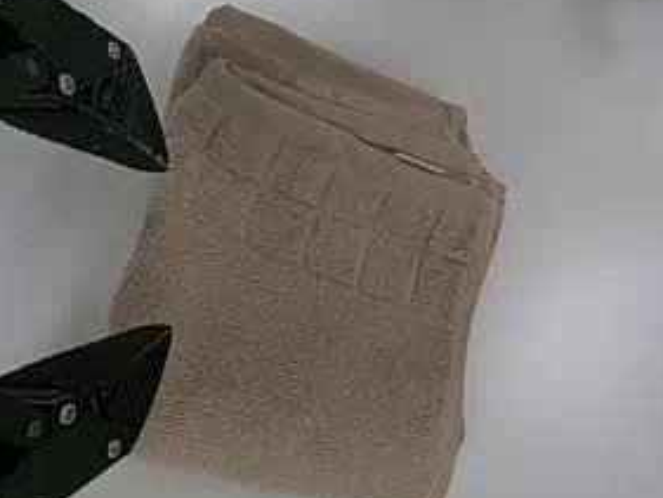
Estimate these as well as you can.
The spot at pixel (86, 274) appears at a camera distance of twenty-four centimetres.
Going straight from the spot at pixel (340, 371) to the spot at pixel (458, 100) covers nineteen centimetres.
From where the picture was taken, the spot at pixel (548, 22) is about thirty-five centimetres away.
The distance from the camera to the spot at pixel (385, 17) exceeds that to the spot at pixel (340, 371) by seven centimetres.
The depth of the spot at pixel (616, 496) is thirty-three centimetres.
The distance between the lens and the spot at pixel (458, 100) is thirty-two centimetres.
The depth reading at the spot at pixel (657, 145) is thirty-eight centimetres.
